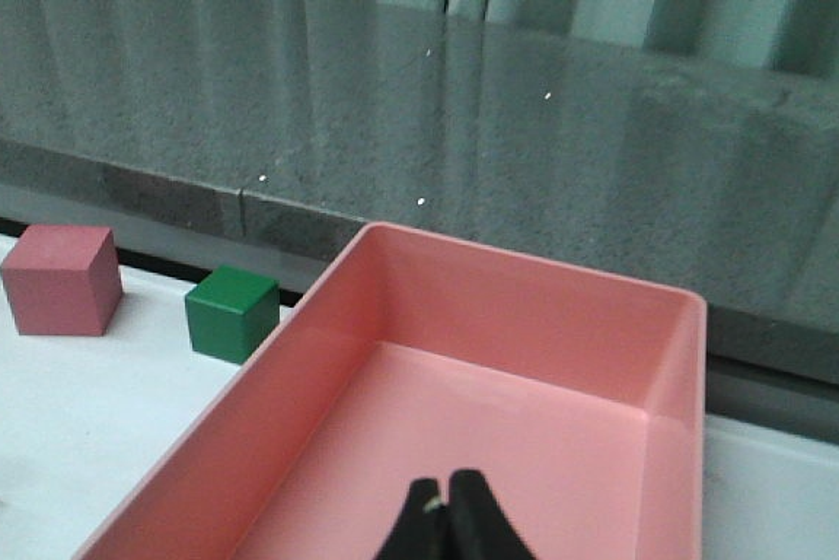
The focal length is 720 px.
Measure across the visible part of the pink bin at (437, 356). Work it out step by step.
Physical size ≈ 25.6 cm
Opposite edges: (160, 461), (701, 461)
Size in pixels = 701 − 160 = 541 px
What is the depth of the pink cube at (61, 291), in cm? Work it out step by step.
Physical size ≈ 8.2 cm
Opposite edges: (61, 226), (61, 334)
Size in pixels = 334 − 226 = 108 px
Depth = focal length × physical size ÷ size in pixels = 720 × 8.2 ÷ 108 = 54.7 cm
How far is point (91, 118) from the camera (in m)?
0.625
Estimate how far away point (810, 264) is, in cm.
54.4
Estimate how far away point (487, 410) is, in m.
0.510
